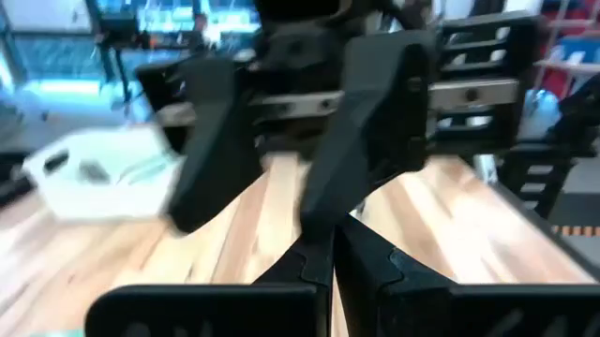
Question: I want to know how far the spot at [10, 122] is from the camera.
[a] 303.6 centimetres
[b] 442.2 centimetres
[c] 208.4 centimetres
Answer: [a]

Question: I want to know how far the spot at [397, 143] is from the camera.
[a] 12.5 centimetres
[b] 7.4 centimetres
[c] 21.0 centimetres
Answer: [a]

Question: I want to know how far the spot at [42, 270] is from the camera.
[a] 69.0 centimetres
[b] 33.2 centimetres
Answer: [b]

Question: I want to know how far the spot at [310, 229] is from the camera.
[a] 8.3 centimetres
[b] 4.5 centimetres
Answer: [a]

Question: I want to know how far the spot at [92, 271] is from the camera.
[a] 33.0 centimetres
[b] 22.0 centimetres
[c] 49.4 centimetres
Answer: [a]

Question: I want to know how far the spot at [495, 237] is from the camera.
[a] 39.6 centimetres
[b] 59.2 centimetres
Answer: [a]

